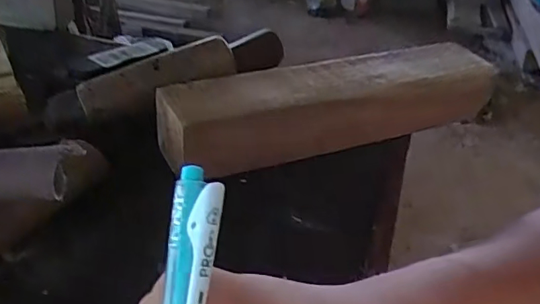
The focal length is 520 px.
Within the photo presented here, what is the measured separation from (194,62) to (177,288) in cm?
21.2

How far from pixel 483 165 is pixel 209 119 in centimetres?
163.7

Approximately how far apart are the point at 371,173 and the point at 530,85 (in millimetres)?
2476

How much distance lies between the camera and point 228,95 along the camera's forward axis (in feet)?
1.016

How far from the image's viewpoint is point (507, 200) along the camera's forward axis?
1815mm

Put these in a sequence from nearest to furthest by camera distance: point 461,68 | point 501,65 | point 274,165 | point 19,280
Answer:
1. point 19,280
2. point 274,165
3. point 461,68
4. point 501,65

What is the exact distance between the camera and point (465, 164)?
173.8 centimetres

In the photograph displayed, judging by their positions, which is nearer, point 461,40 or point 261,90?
point 261,90

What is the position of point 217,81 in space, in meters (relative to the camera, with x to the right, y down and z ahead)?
(-0.033, -0.044, 0.318)

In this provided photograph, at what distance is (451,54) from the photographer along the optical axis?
1.288ft

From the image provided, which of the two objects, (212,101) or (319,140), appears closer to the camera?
(212,101)

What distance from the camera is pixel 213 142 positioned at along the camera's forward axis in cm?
30.0

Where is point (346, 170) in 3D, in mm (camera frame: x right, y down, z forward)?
(54, 13, 369)

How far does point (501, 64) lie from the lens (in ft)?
7.865

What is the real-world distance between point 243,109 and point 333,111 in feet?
0.204

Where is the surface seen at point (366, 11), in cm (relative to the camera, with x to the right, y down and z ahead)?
(41.0, -59.6, 219.6)

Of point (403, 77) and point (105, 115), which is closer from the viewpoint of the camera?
point (105, 115)

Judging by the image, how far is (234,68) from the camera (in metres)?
0.333

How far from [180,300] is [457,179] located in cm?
174.9

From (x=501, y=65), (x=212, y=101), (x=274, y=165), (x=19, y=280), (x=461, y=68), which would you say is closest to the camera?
(x=19, y=280)

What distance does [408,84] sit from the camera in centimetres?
35.3

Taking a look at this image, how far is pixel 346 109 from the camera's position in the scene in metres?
0.332

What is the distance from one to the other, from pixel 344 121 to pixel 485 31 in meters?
2.583
